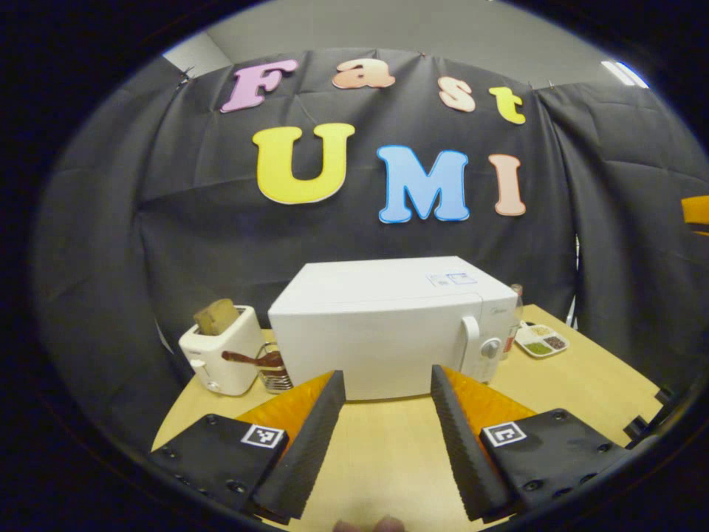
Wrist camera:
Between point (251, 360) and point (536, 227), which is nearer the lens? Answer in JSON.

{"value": "point (251, 360)"}

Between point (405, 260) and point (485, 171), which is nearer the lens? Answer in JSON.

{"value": "point (405, 260)"}

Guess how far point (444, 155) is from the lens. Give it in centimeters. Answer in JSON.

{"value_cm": 78.8}

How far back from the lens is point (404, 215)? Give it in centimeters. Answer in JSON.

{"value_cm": 82.9}

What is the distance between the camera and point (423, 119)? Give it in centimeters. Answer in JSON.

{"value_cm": 74.1}

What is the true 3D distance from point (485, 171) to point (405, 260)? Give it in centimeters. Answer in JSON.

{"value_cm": 62.1}

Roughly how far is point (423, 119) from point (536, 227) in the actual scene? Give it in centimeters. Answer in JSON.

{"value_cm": 75.6}

